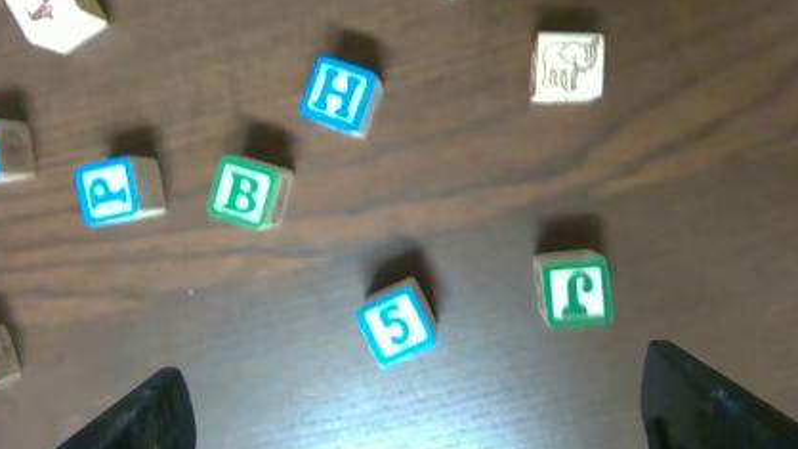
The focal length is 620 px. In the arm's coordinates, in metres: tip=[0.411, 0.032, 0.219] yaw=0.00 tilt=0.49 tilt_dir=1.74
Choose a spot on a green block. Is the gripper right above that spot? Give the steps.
Green block: pixel (571, 272)
Going straight down, the gripper lands at: (439, 277)
Error right in the image ≈ 0.062 m
Error up in the image ≈ 0.006 m
Image right, in the arm's axes = (cos(yaw), sin(yaw)) = (cos(0.00), sin(0.00)) = (1.000, 0.000)
Image up, in the arm's axes = (-sin(yaw), cos(yaw)) = (0.000, 1.000)
Move = error right × image right + error up × image up = 0.062 × (1.000, 0.000) + 0.006 × (0.000, 1.000) = (0.062, 0.006) m
Target = tip + move = (0.411, 0.032) + (0.062, 0.006) = (0.473, 0.038) m
Length of the move = √(0.062² + 0.006²) = 0.062 m
Lined up (within 0.02 m)? 0.062 ≥ 0.02, so no
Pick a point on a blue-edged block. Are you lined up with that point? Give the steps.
Blue-edged block: pixel (342, 90)
Going straight down, the gripper lands at: (439, 277)
Error right in the image ≈ -0.045 m
Error up in the image ≈ 0.090 m
Image right, in the arm's axes = (cos(yaw), sin(yaw)) = (cos(0.00), sin(0.00)) = (1.000, 0.000)
Image up, in the arm's axes = (-sin(yaw), cos(yaw)) = (0.000, 1.000)
Move = error right × image right + error up × image up = -0.045 × (1.000, 0.000) + 0.090 × (0.000, 1.000) = (-0.045, 0.090) m
Target = tip + move = (0.411, 0.032) + (-0.045, 0.090) = (0.366, 0.122) m
Length of the move = √((-0.045)² + 0.090²) = 0.101 m
Lined up (within 0.02 m)? 0.101 ≥ 0.02, so no
